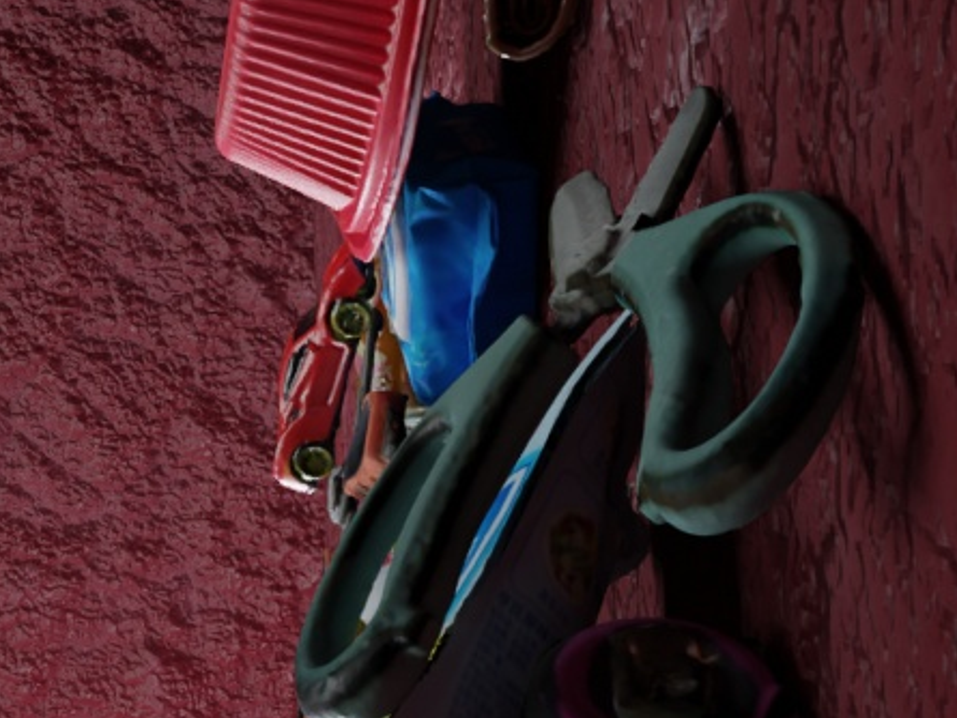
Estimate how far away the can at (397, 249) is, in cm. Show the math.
Edges: (403, 151), (414, 425)
Actual size ≈ 12.4 cm
Size in the image = sqrt((414 - 403)^2 + (425 - 151)^2) = 274 px
Focal length ≈ 1970 px
Depth = focal length * actual size / size in the image = 1970 * 12.4 / 274 = 89.2 cm
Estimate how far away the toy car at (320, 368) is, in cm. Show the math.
Edges: (345, 246), (298, 493)
Actual size ≈ 10.0 cm
Size in the image = sqrt((345 - 298)^2 + (493 - 246)^2) = 251 px
Depth = focal length * actual size / size in the image = 1970 * 10.0 / 251 = 78.5 cm
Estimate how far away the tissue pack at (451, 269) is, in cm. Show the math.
Edges: (435, 93), (435, 399)
Actual size ≈ 11.8 cm
Size in the image = 399 - 93 = 306 px
Depth = focal length * actual size / size in the image = 1970 * 11.8 / 306 = 76.0 cm
